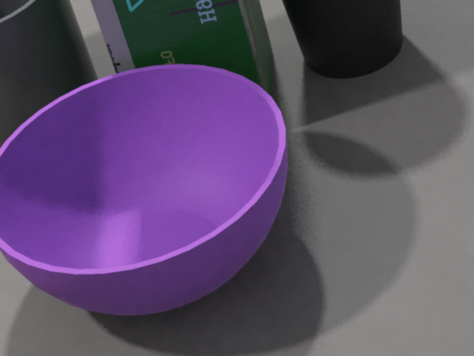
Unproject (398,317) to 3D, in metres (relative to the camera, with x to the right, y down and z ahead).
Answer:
(0.070, 0.060, 0.638)

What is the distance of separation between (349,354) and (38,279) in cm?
13.7

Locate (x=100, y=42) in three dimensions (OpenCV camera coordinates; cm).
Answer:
(-7.9, -7.9, 85.4)

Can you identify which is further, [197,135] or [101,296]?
[197,135]

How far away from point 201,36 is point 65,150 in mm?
86

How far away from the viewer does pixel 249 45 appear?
0.716 metres

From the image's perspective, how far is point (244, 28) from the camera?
0.710 metres

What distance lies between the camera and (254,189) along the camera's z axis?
69.7 centimetres

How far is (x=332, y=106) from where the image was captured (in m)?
0.760

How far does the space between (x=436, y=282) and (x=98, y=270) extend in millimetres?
150

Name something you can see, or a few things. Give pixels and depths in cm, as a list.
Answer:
- bowl (143, 188): 72.9 cm

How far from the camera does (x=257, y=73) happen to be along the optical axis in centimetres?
72.7

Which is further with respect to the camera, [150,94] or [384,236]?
[150,94]

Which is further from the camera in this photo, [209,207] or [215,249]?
[209,207]

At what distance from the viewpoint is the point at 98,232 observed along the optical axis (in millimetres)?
716

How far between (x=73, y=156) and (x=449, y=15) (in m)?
0.223

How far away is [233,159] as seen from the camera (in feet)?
2.334

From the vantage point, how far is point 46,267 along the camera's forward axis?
621 mm
